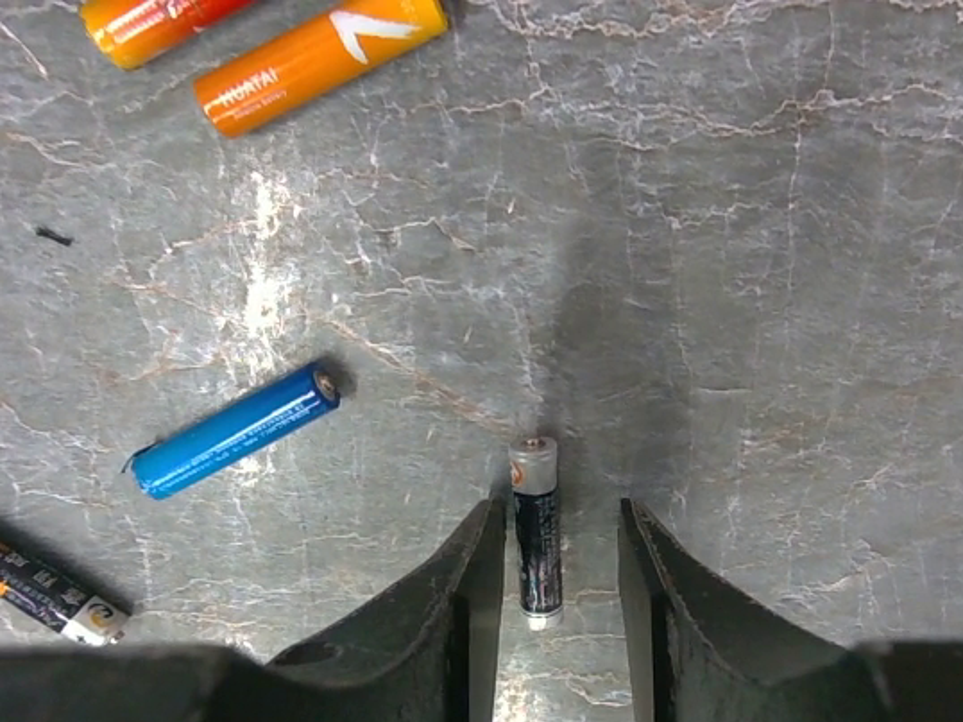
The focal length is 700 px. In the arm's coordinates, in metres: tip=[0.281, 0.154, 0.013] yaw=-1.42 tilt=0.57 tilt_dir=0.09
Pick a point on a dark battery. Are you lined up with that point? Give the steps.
Dark battery: pixel (536, 529)
Where the gripper would land: (559, 516)
Error right in the picture ≈ -0.005 m
Error up in the picture ≈ -0.002 m
Picture right, in the arm's axes = (cos(yaw), sin(yaw)) = (cos(-1.42), sin(-1.42)) = (0.150, -0.989)
Picture up, in the arm's axes = (-sin(yaw), cos(yaw)) = (0.989, 0.150)
Move = error right · picture right + error up · picture up = -0.005 · (0.150, -0.989) + (-0.002) · (0.989, 0.150) = (-0.003, 0.005) m
Goal = tip + move = (0.281, 0.154) + (-0.003, 0.005) = (0.278, 0.159) m
Length of the move = √((-0.003)² + 0.005²) = 0.006 m
Lined up (within 0.02 m)? 0.006 < 0.02, so yes
